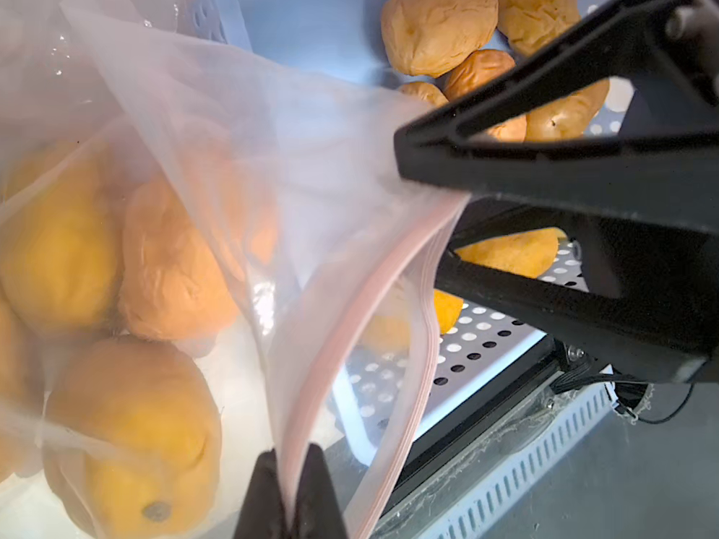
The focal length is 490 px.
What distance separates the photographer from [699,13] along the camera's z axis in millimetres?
118

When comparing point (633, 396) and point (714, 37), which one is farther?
point (633, 396)

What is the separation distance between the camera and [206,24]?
226 mm

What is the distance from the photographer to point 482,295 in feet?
0.509

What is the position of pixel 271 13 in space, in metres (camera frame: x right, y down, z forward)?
(-0.056, -0.152, 0.285)

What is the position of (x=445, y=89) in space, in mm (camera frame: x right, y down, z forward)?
(61, -124, 355)

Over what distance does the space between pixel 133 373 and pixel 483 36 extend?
0.297 m

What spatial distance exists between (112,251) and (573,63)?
0.166 m

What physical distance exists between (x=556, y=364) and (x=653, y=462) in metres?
0.193

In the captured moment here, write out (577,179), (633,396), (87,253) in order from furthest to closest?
1. (633,396)
2. (87,253)
3. (577,179)

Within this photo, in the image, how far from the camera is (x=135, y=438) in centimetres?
15.8

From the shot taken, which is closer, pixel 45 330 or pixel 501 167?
pixel 501 167

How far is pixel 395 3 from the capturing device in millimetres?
310

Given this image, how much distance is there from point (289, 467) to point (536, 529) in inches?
17.81

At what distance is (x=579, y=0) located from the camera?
398 millimetres

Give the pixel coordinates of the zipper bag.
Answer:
(228, 113)

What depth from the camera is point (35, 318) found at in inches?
6.95

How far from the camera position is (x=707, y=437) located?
0.652 meters
